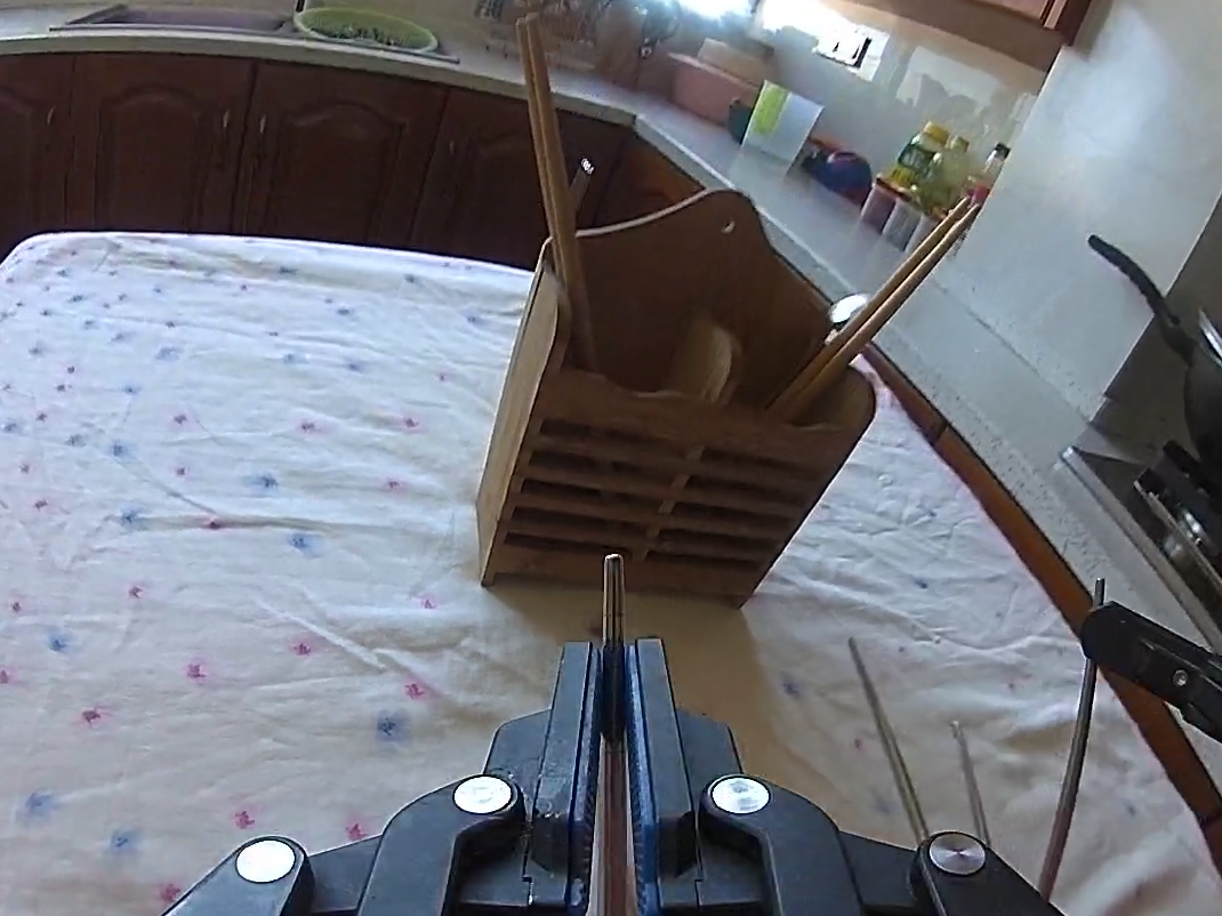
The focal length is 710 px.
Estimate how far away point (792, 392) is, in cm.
31.7
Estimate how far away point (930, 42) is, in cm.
121.4
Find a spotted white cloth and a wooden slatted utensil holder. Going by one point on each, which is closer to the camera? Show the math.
Spotted white cloth: pixel (153, 601), depth ≈ 24.3 cm
Wooden slatted utensil holder: pixel (603, 461), depth ≈ 28.5 cm
Depths: 24.3 < 28.5
Closer: spotted white cloth
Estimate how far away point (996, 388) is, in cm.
68.1
